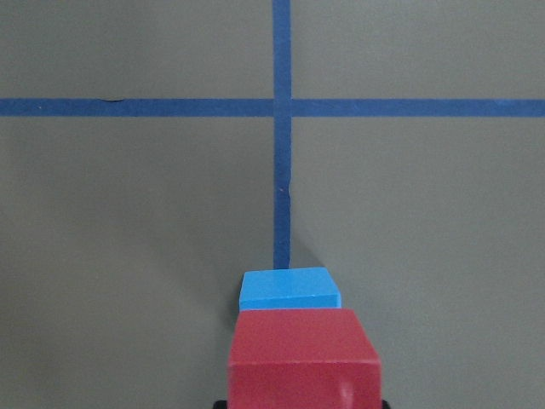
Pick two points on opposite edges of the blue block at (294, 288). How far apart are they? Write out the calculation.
True size ≈ 5.0 cm
Edges: (240, 290), (337, 287)
Size in the image = √((337 − 240)² + (290 − 287)²) = 97 px
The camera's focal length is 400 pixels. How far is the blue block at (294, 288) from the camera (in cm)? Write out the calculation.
Depth = focal length × true size / size in the image = 400 × 5.0 / 97 = 20.6 cm
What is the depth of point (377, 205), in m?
0.234
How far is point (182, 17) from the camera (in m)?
0.219
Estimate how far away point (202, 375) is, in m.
0.244
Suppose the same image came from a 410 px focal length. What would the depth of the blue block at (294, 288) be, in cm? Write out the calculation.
Depth = focal length × true size / size in the image = 410 × 5.0 / 97 = 21.1 cm
